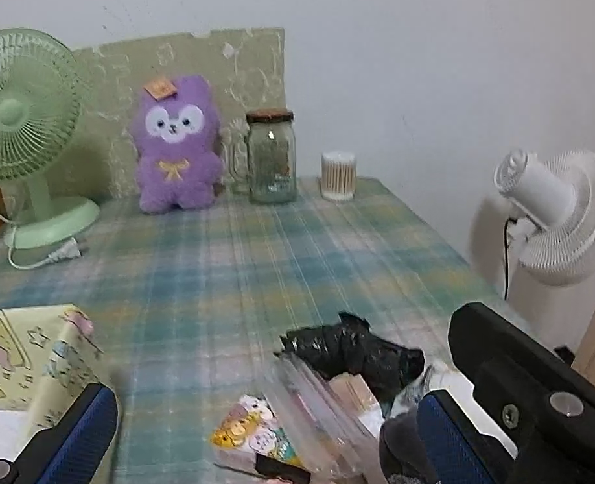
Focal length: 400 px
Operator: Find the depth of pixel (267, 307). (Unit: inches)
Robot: 14.7in
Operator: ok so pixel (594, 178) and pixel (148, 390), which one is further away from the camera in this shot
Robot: pixel (594, 178)
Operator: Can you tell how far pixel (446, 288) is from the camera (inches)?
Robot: 15.9in
